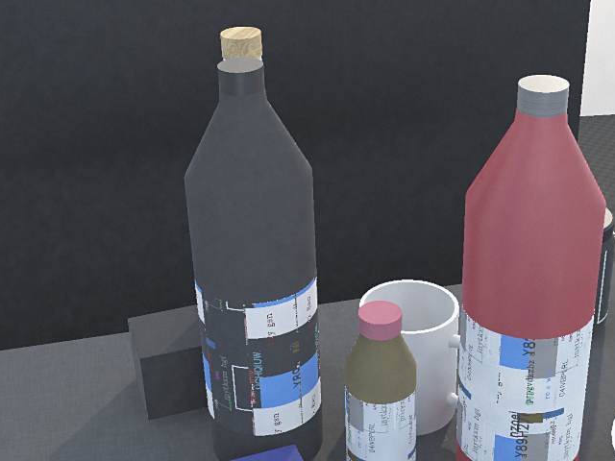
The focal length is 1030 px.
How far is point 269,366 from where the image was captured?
2.405 ft

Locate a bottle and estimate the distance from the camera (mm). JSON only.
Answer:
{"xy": [255, 274], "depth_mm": 696}

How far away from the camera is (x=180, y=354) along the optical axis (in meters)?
0.83

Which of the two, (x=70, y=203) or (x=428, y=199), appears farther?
(x=428, y=199)

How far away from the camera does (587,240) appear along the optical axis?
63.2 cm

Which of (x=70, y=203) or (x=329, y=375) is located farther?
(x=70, y=203)

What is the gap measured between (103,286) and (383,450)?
68.8 centimetres

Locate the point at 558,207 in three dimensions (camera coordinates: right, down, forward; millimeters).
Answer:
(151, -14, 620)

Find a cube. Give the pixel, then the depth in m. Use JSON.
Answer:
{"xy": [169, 361], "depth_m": 0.826}

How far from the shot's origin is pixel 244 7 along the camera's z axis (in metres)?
1.20

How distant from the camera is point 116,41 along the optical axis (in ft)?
3.91

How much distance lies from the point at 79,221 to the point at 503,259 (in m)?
0.77

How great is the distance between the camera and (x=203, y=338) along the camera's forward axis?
0.75 metres

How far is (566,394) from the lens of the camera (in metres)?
0.68

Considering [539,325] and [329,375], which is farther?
[329,375]

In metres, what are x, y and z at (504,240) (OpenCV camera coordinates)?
(0.121, 0.006, 0.631)

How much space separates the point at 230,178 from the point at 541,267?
0.21 meters

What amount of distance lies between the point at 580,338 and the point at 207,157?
271 millimetres

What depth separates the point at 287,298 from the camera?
0.71 m
